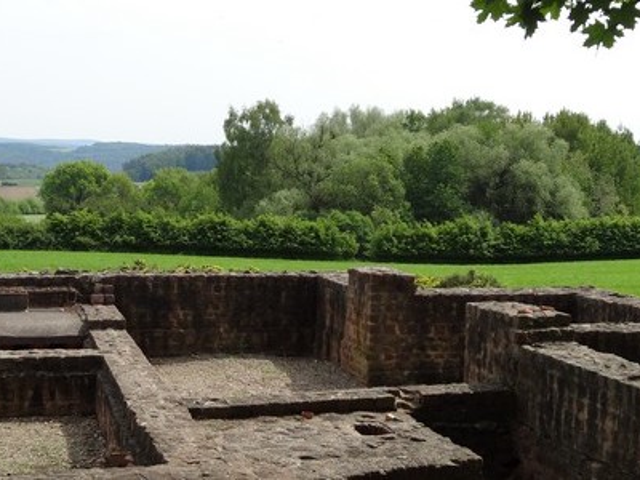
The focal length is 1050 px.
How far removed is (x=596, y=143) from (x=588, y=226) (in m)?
28.9

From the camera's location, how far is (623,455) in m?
7.42

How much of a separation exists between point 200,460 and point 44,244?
83.6ft

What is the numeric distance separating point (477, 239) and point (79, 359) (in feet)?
74.0

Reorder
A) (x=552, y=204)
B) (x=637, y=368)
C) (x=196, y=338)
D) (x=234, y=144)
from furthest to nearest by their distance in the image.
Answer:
1. (x=234, y=144)
2. (x=552, y=204)
3. (x=196, y=338)
4. (x=637, y=368)

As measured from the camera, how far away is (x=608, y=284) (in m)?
24.1

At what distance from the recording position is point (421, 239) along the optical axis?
3206 centimetres

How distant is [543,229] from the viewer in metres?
32.9

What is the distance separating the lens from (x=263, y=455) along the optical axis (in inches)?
275

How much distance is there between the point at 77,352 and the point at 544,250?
23984 millimetres

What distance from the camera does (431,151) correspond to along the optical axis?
4930 centimetres

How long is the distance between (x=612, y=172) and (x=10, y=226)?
3931 centimetres

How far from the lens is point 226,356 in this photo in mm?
14859

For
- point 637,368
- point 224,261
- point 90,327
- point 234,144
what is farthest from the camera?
point 234,144

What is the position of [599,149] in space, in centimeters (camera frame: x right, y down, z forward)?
(1608, -521, 6112)

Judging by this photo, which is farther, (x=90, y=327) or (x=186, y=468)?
(x=90, y=327)

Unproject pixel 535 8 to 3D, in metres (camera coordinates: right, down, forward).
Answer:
(1.08, -1.16, 5.32)

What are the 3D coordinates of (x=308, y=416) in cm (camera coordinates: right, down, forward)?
(-9, 139, 828)

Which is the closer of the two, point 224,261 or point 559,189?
point 224,261

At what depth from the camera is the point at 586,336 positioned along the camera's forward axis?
9416mm

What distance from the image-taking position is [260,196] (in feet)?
188

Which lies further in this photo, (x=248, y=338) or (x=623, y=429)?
(x=248, y=338)

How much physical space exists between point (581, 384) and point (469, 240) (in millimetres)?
24173
